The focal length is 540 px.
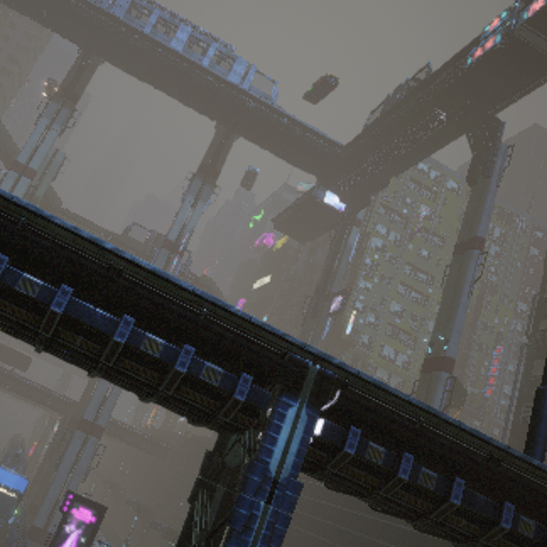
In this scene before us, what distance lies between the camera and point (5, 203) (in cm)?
960

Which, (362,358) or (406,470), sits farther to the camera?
(362,358)

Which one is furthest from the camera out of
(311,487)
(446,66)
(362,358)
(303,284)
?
(303,284)

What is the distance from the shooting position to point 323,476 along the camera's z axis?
12.6 m

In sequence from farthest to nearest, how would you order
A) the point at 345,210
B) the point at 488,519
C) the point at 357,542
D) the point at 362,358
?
1. the point at 362,358
2. the point at 345,210
3. the point at 357,542
4. the point at 488,519

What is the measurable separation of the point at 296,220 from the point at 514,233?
36.2 meters

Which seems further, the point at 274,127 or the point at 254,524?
the point at 274,127

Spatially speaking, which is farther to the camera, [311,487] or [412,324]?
[412,324]

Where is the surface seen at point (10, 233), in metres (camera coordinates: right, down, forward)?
(-4.96, -0.75, 9.44)

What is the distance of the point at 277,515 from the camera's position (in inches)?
420

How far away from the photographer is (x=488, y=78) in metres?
41.2

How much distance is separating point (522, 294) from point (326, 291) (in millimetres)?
39113

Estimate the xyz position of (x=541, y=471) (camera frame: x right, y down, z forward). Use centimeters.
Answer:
(569, 440, 1322)

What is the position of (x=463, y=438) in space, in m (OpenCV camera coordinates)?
(4.08, 3.71, 13.12)

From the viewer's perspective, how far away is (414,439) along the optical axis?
12200 millimetres

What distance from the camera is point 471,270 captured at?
129 ft

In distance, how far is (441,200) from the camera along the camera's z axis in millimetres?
80663

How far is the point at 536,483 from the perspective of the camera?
525 inches

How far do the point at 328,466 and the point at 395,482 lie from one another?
1.45 meters

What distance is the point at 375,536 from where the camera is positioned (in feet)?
89.6

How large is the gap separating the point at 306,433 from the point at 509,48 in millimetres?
35430

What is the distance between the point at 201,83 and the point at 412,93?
59.1 ft

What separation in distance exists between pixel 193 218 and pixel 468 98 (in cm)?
2444
